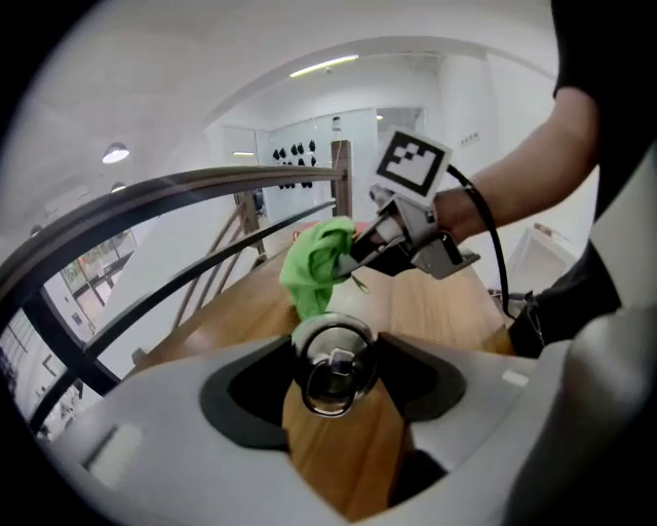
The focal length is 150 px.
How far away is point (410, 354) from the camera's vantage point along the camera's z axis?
0.073m

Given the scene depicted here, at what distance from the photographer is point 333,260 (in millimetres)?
171

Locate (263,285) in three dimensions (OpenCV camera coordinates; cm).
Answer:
(-16.2, 5.5, 34.3)

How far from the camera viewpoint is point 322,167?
2.680 ft

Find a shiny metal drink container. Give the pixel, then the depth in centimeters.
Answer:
(334, 365), 8.7 centimeters

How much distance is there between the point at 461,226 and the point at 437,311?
0.166 metres

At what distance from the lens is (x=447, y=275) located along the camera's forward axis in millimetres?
147

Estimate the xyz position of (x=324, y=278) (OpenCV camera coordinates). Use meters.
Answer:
(-0.008, 0.020, 0.179)

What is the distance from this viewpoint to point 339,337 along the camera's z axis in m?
0.101

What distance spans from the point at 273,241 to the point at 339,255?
9.037 feet

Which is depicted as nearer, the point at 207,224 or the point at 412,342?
the point at 412,342

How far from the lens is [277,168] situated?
1.654 ft

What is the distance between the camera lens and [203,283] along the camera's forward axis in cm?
142.5

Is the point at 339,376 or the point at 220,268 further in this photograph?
the point at 220,268

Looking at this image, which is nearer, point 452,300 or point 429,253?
point 429,253

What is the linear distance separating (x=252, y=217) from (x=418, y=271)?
6.901 ft

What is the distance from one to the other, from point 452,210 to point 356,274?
250mm

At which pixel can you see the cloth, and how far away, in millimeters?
(319,262), 174 millimeters

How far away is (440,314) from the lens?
0.225m
